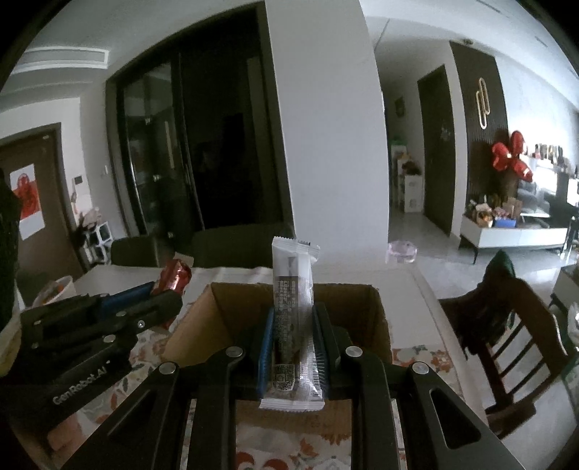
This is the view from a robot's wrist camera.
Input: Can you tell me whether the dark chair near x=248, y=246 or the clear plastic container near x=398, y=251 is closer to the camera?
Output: dark chair
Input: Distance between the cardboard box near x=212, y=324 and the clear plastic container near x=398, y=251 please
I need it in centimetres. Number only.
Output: 159.1
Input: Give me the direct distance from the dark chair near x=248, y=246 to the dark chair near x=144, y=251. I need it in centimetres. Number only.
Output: 47.6
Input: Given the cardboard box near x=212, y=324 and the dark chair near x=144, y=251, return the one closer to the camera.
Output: cardboard box
